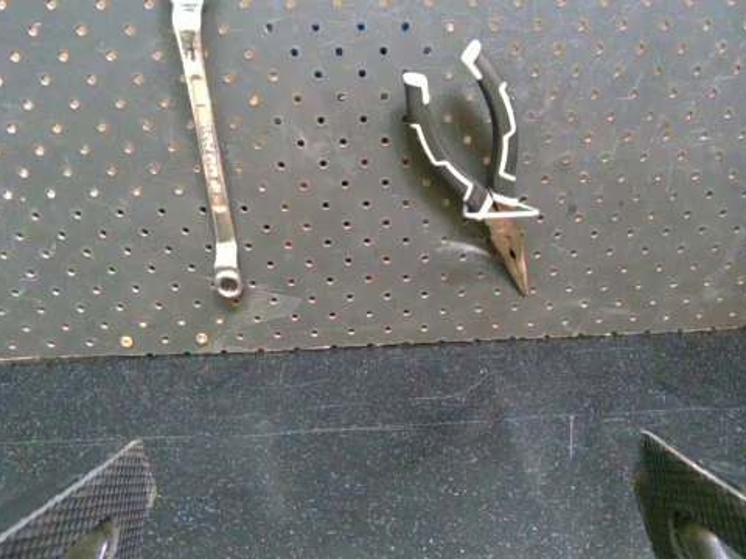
Using the gripper's own axes, the move from the fingertips to the pegboard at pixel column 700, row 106 is one hundred eighty-three millimetres right, thirty-two millimetres up and two hundred seventy-two millimetres forward.
The axial distance from the jaws to the pliers at pixel column 493, row 207 is two hundred thirty-three millimetres.
To grasp the pliers at pixel column 493, row 207, the jaws have to slide right.
